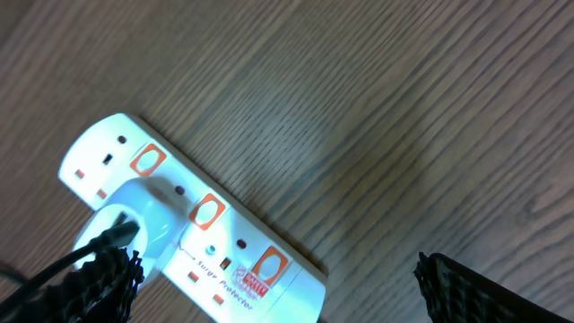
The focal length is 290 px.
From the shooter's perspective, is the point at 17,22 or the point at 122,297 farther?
the point at 17,22

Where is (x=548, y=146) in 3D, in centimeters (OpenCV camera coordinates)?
(17.3, -0.9, 18.9)

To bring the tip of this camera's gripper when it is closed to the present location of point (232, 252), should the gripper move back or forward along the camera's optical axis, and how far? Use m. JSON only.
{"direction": "forward", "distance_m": 0.097}

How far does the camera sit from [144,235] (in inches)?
6.49

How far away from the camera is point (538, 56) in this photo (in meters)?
0.19

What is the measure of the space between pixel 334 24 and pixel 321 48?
19mm

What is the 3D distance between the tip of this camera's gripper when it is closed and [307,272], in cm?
10.6

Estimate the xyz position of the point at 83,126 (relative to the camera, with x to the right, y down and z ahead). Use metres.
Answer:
(-0.162, -0.027, 0.234)

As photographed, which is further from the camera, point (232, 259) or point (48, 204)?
point (48, 204)

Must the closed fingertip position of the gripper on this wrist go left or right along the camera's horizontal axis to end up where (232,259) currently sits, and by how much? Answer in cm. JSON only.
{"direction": "left", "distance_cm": 3.4}

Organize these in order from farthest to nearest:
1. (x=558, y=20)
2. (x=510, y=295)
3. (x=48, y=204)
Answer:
(x=48, y=204) → (x=558, y=20) → (x=510, y=295)

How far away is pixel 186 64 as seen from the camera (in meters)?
0.22

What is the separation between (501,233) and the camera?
0.19 m

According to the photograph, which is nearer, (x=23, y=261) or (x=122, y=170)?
(x=122, y=170)

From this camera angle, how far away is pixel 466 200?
0.20 m

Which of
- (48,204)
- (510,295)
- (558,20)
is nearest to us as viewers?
(510,295)

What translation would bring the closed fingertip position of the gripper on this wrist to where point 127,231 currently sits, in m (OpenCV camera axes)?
(-0.086, 0.004, 0.064)

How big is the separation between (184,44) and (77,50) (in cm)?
9.2

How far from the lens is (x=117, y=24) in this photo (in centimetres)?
23.0

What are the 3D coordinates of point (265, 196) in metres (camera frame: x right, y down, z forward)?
(-0.014, 0.027, 0.214)

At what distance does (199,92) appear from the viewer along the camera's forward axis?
22.1cm

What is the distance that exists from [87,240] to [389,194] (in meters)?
0.20

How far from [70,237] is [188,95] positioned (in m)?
0.15

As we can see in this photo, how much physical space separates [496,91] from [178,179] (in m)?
0.22

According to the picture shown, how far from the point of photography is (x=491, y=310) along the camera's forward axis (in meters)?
0.07

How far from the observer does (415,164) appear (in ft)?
0.66

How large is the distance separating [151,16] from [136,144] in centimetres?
10.4
